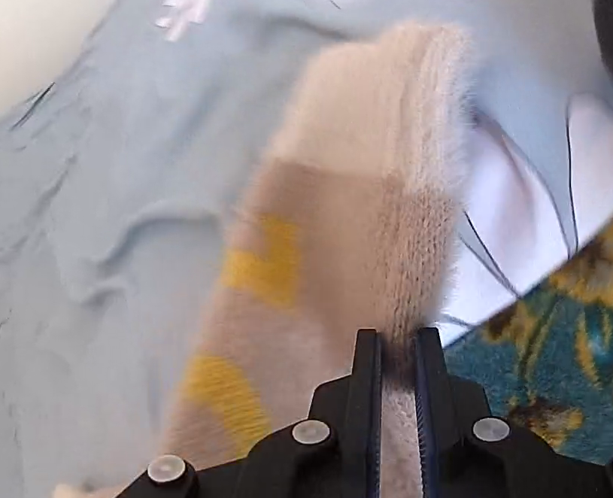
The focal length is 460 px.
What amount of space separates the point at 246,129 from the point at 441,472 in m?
0.213

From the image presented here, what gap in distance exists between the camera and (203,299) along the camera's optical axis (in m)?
0.232

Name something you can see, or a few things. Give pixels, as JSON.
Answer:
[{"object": "sleeve", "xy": [348, 218]}]

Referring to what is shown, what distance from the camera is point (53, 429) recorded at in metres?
0.374

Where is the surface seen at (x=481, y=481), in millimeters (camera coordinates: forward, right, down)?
(68, 28, 40)

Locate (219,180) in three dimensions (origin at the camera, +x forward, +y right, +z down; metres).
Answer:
(0.250, -0.049, -0.037)

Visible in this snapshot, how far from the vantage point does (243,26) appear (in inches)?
11.99

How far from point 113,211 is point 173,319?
16.7 centimetres

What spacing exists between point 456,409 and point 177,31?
478 millimetres

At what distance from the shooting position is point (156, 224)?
28.4cm

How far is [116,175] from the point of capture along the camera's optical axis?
0.429m

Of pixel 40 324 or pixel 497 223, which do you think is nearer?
pixel 497 223

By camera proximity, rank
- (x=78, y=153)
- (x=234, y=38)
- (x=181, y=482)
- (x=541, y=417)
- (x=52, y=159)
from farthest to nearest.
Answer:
(x=52, y=159) → (x=78, y=153) → (x=234, y=38) → (x=541, y=417) → (x=181, y=482)

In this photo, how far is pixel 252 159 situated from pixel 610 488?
213 mm

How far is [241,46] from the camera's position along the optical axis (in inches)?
11.56

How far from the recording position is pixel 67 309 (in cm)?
41.2

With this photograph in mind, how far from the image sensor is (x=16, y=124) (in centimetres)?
104.1

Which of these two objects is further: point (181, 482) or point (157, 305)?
point (157, 305)
